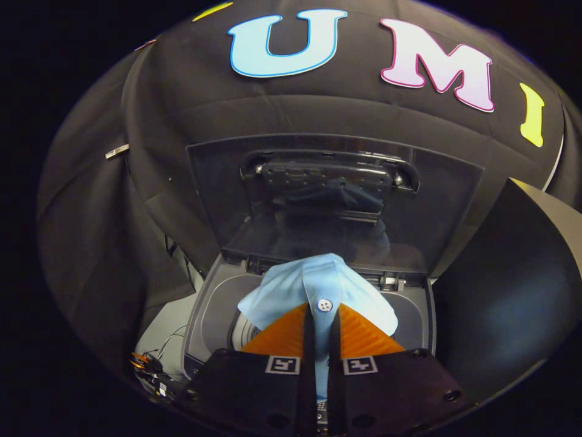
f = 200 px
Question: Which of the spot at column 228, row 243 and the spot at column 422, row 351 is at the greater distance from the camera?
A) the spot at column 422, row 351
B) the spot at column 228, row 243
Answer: B)

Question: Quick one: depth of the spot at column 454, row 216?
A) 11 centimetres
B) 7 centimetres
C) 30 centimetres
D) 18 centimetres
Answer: D)

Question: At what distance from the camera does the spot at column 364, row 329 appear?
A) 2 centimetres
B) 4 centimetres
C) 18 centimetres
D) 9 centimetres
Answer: D)

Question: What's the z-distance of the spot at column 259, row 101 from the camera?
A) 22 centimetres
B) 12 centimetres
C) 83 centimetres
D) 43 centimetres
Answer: D)

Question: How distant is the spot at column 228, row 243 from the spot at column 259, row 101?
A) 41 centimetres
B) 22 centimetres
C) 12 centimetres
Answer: A)

